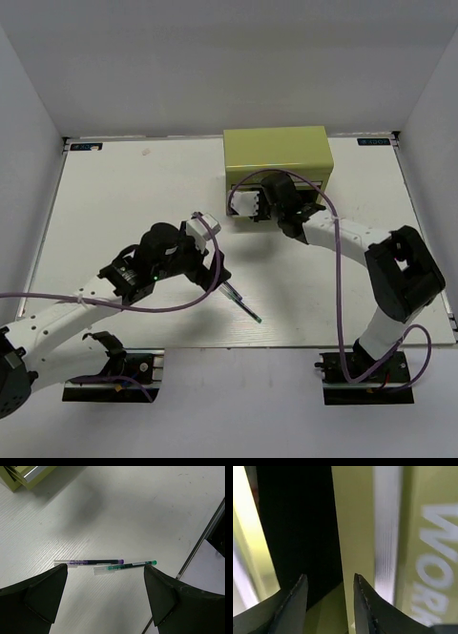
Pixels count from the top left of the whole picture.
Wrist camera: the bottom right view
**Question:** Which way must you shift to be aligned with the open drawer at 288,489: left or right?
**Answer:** Left.

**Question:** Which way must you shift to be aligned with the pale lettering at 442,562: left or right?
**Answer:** Right.

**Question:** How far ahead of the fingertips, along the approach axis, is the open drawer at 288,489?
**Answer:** About 84 millimetres.

